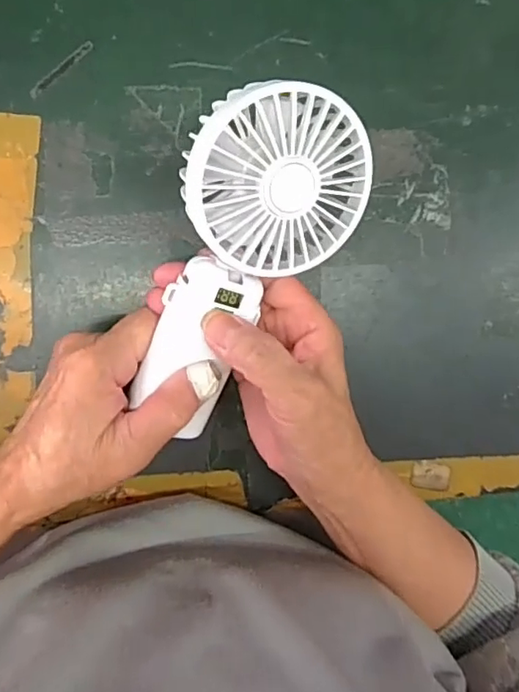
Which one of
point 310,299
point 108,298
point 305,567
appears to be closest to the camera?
point 310,299

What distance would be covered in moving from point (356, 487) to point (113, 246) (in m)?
0.21

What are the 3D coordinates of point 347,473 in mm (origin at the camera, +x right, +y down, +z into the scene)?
(43, 62, 295)

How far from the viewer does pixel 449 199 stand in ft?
1.26

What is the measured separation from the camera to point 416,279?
38.9 centimetres

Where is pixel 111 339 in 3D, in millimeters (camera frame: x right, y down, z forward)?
(-73, -4, 275)

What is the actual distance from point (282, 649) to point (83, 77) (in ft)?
1.12

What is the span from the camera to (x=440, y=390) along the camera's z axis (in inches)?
15.72

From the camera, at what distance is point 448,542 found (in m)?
0.34

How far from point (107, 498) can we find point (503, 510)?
1.05 metres

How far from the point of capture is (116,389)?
0.898ft

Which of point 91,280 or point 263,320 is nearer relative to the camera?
point 263,320

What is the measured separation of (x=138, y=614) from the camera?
0.928ft

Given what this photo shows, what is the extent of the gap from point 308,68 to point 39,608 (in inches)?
13.69

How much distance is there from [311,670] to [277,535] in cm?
9.7

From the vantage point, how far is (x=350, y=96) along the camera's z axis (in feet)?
1.20

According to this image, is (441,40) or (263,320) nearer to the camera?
(263,320)

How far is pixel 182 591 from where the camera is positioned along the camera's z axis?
29.8 centimetres

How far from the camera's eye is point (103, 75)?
1.126 ft

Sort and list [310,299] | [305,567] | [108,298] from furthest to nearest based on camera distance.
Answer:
[108,298], [305,567], [310,299]

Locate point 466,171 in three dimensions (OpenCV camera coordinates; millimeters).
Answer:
(142, -121, 382)

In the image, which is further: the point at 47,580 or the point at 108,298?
the point at 108,298

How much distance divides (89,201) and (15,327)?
95 millimetres
